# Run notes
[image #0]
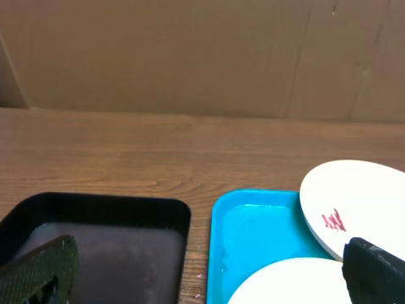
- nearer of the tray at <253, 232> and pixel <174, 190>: tray at <253, 232>
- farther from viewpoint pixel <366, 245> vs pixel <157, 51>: pixel <157, 51>
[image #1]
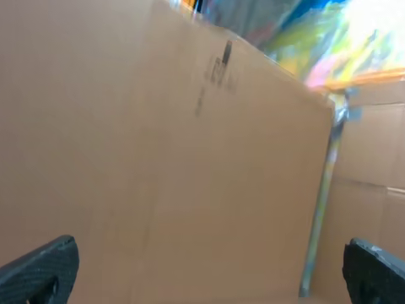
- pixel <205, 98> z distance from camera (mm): 628
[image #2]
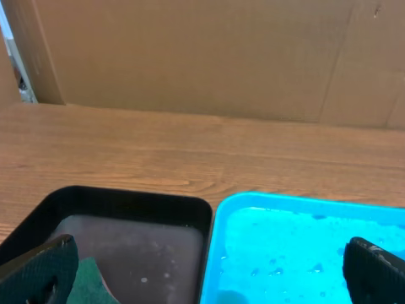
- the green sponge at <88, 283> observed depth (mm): 229
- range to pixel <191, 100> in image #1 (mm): 608
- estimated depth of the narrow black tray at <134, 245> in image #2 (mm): 300
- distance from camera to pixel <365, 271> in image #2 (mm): 82
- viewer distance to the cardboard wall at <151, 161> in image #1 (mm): 574
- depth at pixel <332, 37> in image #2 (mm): 507
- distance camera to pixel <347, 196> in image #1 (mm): 858
